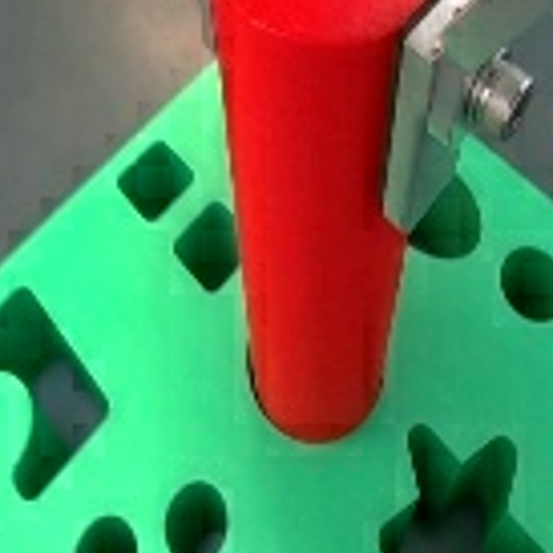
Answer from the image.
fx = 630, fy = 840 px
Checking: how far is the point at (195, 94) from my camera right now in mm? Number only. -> 301
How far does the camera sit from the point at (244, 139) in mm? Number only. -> 135
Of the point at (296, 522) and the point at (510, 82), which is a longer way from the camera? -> point at (296, 522)
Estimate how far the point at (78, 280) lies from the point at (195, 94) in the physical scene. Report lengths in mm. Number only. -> 89
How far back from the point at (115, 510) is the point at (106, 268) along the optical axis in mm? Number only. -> 40
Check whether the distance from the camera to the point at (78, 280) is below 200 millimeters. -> no
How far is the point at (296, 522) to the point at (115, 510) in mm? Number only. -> 63
